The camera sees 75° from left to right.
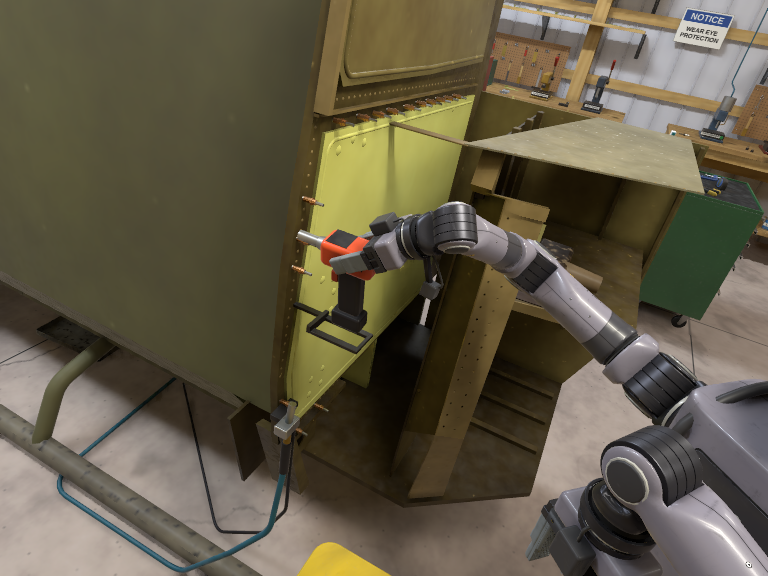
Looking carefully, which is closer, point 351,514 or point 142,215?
point 142,215

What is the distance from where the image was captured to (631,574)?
0.436 meters

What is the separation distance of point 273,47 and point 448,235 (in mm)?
582

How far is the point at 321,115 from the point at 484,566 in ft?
5.243

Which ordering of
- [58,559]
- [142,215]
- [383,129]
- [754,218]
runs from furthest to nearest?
[754,218] → [58,559] → [142,215] → [383,129]

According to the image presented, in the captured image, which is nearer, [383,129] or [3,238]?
[383,129]

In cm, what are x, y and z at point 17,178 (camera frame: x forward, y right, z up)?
(149.0, -109.1, 32.6)

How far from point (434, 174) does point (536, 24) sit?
4.486 m

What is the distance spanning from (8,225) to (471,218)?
1.597m

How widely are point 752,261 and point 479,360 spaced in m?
4.636

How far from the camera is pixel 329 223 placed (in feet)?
3.445

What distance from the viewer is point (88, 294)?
5.035 ft

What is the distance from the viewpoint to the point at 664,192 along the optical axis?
63.60 inches

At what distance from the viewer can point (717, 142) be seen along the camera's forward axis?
4.363 meters

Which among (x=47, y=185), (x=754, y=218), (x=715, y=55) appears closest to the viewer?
(x=47, y=185)

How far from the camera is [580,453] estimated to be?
2249mm

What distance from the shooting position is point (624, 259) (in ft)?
5.341

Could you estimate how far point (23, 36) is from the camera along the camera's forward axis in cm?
127.5

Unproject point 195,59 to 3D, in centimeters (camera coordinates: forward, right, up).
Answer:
(107.3, -40.4, 49.0)

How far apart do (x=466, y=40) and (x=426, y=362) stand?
2.944 ft

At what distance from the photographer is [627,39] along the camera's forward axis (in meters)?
4.855

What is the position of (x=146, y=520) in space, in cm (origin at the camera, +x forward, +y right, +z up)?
(161.0, -76.4, -74.8)

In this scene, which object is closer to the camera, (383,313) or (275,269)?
(275,269)
